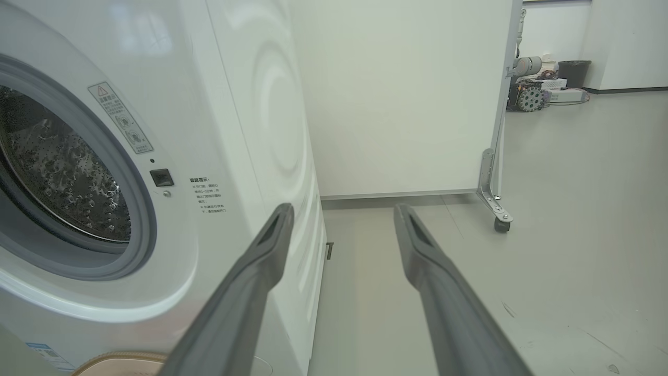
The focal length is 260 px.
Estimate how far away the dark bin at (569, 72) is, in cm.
251.0
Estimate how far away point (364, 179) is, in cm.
94.7
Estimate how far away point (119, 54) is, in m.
0.22
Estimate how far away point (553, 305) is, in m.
0.58
